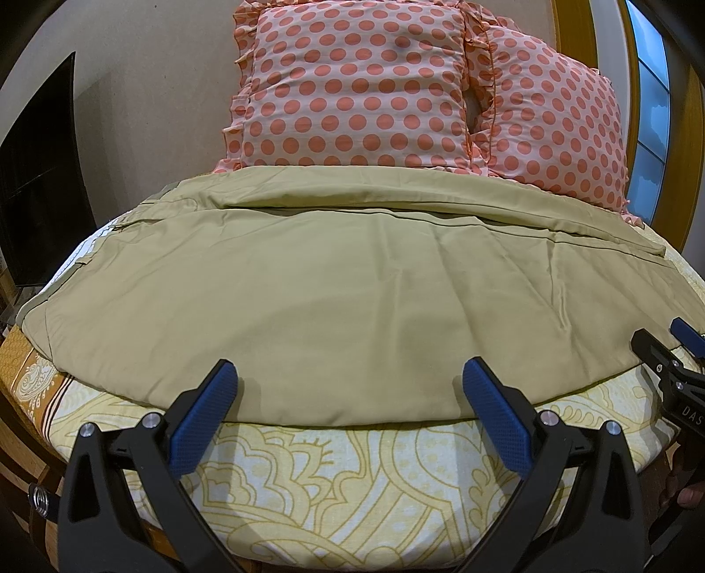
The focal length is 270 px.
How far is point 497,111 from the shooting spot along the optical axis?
36.5 cm

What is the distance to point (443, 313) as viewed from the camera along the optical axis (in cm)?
13.6

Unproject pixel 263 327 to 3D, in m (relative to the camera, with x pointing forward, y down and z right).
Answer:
(0.128, 0.019, -0.044)

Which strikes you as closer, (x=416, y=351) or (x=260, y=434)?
(x=260, y=434)

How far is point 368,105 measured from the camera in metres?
0.343

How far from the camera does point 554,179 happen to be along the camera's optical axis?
0.341 meters

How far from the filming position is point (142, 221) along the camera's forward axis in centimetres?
23.2

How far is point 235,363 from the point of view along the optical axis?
0.112 m

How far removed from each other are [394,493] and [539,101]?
0.552m

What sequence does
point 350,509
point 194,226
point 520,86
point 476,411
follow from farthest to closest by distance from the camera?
point 520,86
point 194,226
point 476,411
point 350,509

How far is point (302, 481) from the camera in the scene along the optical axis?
0.078m

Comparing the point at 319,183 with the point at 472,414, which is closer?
the point at 472,414

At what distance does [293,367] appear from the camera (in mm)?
112

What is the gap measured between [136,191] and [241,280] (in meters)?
0.671

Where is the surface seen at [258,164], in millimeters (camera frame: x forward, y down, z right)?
(394, -206, -155)

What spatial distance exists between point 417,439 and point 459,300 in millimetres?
81

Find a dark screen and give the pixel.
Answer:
[40,176]

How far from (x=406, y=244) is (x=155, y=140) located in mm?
665
